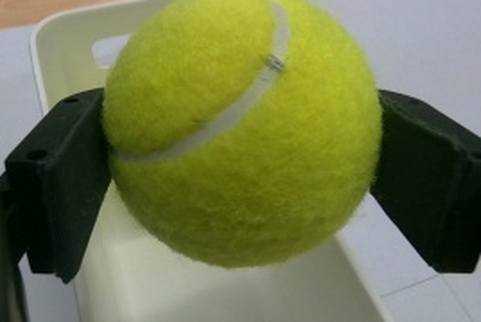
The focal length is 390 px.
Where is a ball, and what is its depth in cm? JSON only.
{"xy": [241, 123], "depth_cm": 7.7}
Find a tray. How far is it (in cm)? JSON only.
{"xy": [54, 33], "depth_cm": 21.5}
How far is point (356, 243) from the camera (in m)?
0.232
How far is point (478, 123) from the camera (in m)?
0.295
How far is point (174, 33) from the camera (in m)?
0.084
